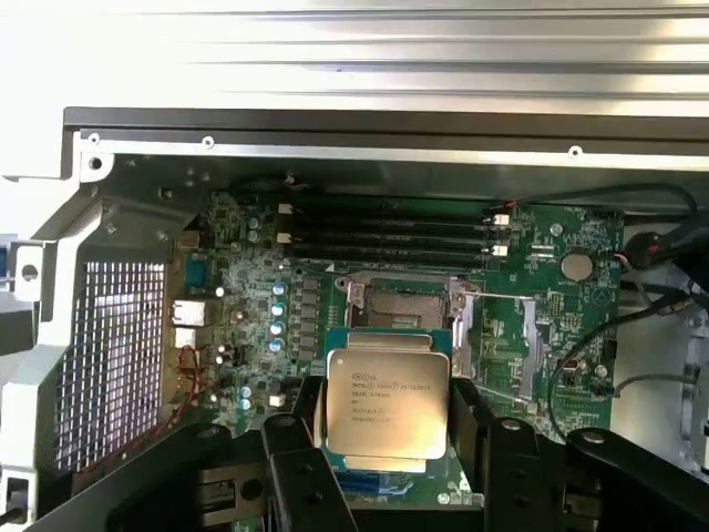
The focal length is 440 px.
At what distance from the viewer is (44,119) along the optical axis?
0.181 m

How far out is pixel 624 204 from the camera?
11.13 inches

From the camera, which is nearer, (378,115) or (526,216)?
(378,115)

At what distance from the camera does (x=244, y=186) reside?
1.016 feet

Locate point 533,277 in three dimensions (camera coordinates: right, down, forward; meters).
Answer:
(0.125, 0.005, 0.302)

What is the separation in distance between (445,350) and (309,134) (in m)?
0.094

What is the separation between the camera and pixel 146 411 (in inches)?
11.20

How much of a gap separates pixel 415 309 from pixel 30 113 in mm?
238

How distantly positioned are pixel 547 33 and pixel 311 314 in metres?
0.222

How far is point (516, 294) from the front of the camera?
304 millimetres

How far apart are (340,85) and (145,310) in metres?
0.194

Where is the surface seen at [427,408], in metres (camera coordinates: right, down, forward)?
(0.024, 0.044, 0.140)

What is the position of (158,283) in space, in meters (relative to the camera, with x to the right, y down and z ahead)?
(-0.131, 0.008, 0.293)

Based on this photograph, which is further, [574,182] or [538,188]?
[538,188]

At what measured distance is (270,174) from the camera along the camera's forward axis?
0.916ft

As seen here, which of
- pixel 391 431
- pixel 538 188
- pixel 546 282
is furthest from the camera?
pixel 546 282

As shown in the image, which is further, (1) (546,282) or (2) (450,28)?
(1) (546,282)

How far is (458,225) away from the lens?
306 mm

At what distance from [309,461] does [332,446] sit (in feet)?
0.187

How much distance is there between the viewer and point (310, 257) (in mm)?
319

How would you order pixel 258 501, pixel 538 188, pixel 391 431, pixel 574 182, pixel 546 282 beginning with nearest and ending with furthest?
pixel 258 501 < pixel 391 431 < pixel 574 182 < pixel 538 188 < pixel 546 282

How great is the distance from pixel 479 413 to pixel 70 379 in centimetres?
18.8

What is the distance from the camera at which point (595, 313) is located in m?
0.297
